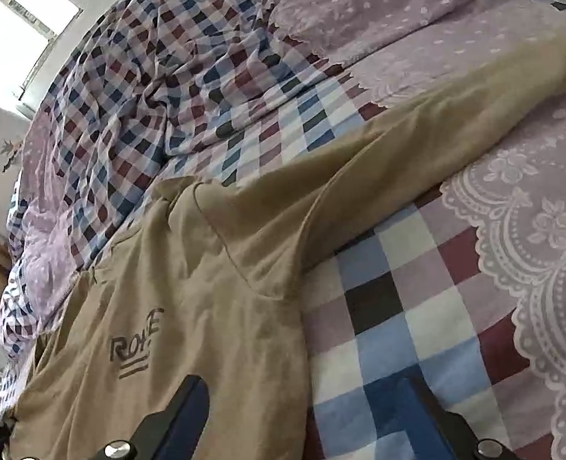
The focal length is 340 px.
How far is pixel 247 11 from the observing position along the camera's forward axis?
1.705ft

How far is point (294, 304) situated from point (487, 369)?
9.8 centimetres

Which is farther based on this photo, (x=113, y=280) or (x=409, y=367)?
(x=113, y=280)

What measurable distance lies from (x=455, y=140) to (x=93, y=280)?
1.552ft

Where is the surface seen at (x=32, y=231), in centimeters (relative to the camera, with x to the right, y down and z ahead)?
(-62.3, -2.8, 69.2)

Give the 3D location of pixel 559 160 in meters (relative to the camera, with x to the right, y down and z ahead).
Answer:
(0.129, -0.041, 0.123)

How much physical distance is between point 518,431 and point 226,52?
556 millimetres

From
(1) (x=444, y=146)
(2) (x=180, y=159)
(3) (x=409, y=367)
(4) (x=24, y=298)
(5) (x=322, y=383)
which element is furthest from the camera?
(4) (x=24, y=298)

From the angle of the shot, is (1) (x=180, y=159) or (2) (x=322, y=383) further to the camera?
(1) (x=180, y=159)

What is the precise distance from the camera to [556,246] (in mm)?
103

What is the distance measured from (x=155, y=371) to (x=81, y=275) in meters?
0.332

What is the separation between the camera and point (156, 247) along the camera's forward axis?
0.301 metres

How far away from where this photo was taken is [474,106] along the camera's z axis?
163 millimetres

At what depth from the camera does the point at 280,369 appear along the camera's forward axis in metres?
0.148

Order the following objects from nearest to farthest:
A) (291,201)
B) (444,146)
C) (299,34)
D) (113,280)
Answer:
(444,146)
(291,201)
(113,280)
(299,34)

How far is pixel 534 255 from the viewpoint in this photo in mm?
107

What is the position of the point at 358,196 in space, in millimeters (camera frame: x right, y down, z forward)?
(39, -18, 176)

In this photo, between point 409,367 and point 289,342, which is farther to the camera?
point 289,342

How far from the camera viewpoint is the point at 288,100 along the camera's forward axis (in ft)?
1.236

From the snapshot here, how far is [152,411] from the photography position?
18.1 centimetres

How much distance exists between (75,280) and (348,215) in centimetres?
54.2

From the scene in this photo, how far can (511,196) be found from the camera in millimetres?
130

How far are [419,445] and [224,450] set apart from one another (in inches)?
3.97
